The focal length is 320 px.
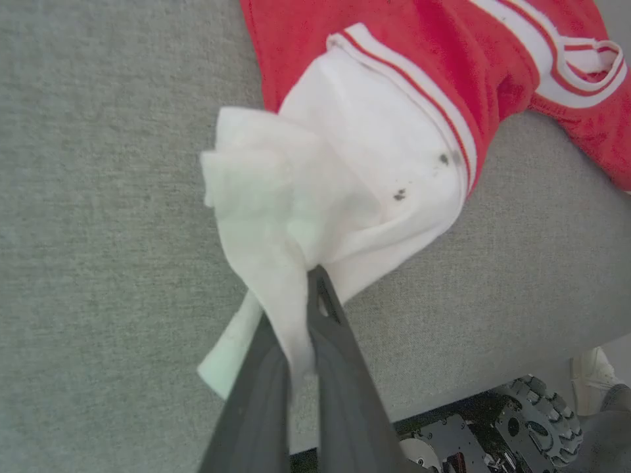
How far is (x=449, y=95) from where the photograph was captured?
110 millimetres

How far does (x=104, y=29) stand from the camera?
103mm

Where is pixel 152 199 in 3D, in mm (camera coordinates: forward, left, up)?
(108, 55, 12)

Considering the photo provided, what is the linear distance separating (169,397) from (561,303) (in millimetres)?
243

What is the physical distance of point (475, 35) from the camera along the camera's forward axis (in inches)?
4.89

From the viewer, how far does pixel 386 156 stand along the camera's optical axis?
0.337 feet

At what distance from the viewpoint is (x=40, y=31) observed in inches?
3.77

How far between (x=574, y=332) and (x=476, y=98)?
20.9cm

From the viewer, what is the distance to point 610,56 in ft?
0.623

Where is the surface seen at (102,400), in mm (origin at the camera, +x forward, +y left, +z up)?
(104, 69, -53)

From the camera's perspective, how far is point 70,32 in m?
0.099

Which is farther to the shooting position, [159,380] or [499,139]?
[499,139]

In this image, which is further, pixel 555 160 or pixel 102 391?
pixel 555 160

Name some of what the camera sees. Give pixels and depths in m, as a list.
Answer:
- crumpled sleeve (355,190): 0.087 m

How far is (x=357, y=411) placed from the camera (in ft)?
0.191

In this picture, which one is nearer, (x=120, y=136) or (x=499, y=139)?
(x=120, y=136)

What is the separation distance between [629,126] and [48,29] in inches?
12.53

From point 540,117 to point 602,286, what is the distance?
14.4cm
